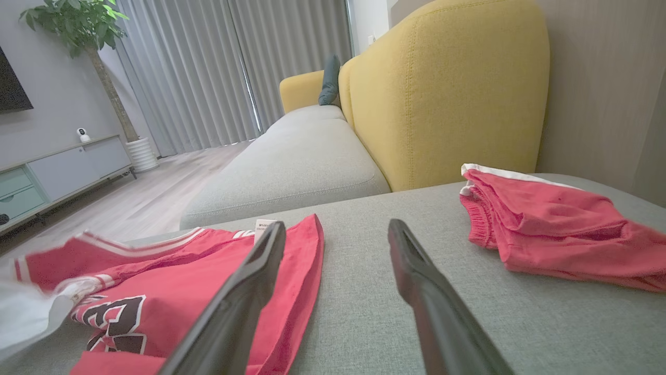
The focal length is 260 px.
How much farther into the scene does the point at column 242, row 65 lie than the jersey at column 171, row 291? No need to be exact.
3.11 metres
Compute the depth of the shorts at column 562, row 224 in camera coordinates. No need to be exact.
0.21 metres
Is the point at column 187, row 151 at less than 8 metres from the camera? Write 1 for yes and 0 for no.
1
For this image, determine the depth of the backrest at column 447, row 94. No need to be exact.
0.48 metres
